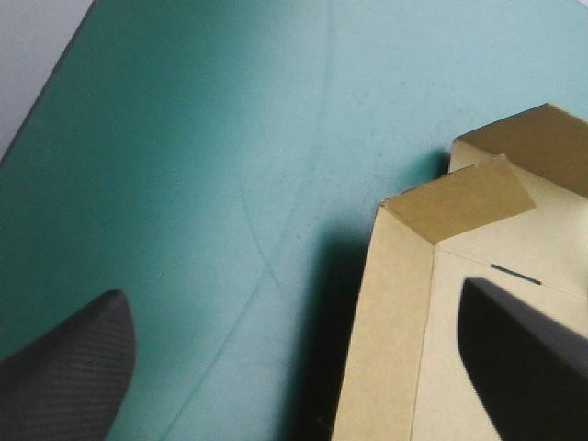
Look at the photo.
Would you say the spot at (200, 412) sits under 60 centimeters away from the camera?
yes
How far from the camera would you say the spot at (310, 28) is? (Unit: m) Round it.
0.41 meters
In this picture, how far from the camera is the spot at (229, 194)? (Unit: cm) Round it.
34 centimeters
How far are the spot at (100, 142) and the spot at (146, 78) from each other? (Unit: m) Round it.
0.06 meters
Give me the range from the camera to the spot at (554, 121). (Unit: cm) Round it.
38 centimeters
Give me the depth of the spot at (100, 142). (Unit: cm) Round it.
32 centimeters
